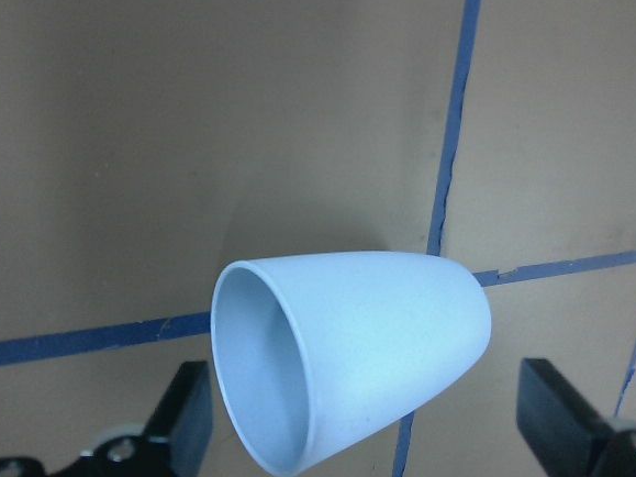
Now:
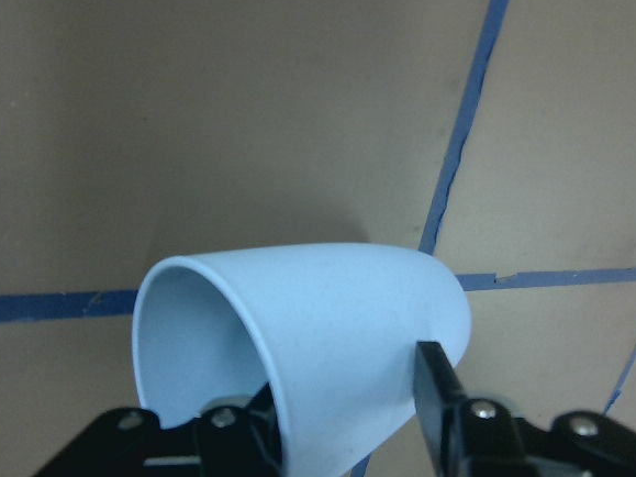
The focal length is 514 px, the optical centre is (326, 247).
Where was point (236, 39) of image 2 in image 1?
[258, 102]
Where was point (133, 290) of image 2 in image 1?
[195, 313]
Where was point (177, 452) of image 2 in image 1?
on the gripper
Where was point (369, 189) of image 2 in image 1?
[378, 209]
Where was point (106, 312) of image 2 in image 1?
[174, 335]
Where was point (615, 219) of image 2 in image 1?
[600, 210]
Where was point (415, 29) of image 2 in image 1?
[399, 74]
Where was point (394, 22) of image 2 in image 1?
[382, 71]
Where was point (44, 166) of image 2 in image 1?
[121, 220]
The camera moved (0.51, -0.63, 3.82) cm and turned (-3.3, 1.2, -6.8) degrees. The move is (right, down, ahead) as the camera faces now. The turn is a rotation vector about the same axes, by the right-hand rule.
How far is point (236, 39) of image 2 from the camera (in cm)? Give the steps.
Same point in image 1: (258, 102)
Lens distortion: small
With the camera's turn undone = (258, 102) rotated by (3.3, -1.2, 6.8) degrees = (265, 61)
Shift in x = 265 − 236 = 29 px
Pixels from centre = 265 − 326 = -61 px
Depth = (focal length × move right − pixels from centre × move ahead) ÷ shift = (514 × 0.51 − (-61) × 3.82) ÷ 29 = (262.14 − (-233.02)) ÷ 29 = 495.16 ÷ 29 = 17.1 cm
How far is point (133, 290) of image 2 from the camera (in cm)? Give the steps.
Same point in image 1: (195, 313)
Lens distortion: small
With the camera's turn undone = (195, 313) rotated by (3.3, -1.2, 6.8) degrees = (179, 267)
Shift in x = 179 − 133 = 46 px
Pixels from centre = 179 − 326 = -147 px
Depth = (focal length × move right − pixels from centre × move ahead) ÷ shift = (514 × 0.51 − (-147) × 3.82) ÷ 46 = (262.14 − (-561.54)) ÷ 46 = 823.68 ÷ 46 = 17.9 cm
